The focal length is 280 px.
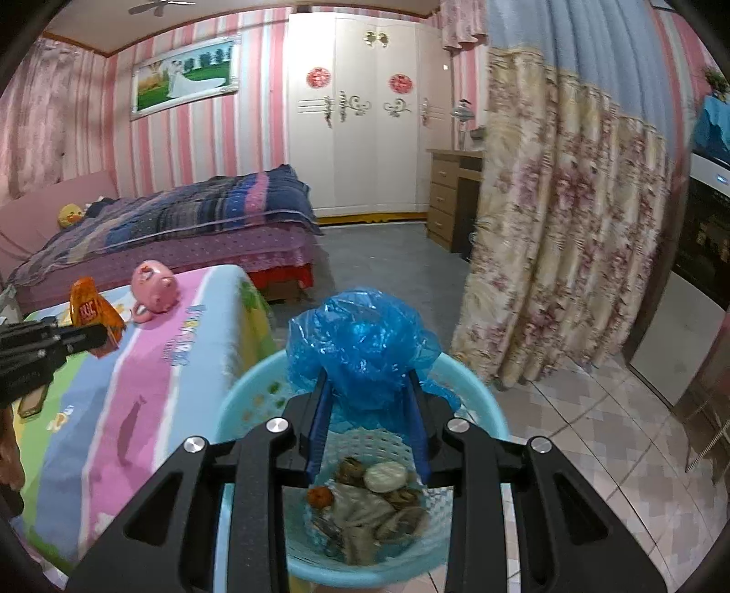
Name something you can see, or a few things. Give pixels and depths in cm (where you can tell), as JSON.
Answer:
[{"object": "mat", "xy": [151, 379], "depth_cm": 25.1}, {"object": "tiled floor", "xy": [593, 434]}, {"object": "bed", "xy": [183, 219], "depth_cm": 97.7}, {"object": "light blue mesh bin", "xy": [484, 411]}, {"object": "crumpled blue plastic bag", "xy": [361, 342], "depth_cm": 10.5}, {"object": "pink plush toy", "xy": [154, 285], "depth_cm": 34.4}]

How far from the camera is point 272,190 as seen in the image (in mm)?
1136

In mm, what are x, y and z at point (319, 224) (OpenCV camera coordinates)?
(-426, -688, 2504)

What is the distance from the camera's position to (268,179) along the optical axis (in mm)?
1572

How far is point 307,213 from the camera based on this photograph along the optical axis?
1.129 meters

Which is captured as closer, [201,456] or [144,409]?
[201,456]

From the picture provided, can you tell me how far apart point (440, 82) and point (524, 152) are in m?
2.495

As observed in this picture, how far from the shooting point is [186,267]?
1039 millimetres

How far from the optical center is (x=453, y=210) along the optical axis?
1.820 m

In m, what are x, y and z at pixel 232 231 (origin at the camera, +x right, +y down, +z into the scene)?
(-0.542, -0.277, 1.031)

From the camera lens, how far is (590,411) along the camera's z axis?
2.300 ft

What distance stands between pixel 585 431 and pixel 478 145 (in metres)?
2.048

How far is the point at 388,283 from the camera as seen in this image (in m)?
1.544

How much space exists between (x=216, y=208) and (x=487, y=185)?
101.8 cm

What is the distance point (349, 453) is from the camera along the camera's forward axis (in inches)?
14.68

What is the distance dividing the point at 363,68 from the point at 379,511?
282.7 centimetres

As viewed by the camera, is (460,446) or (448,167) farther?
(448,167)

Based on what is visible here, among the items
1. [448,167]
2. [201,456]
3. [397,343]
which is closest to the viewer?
[201,456]
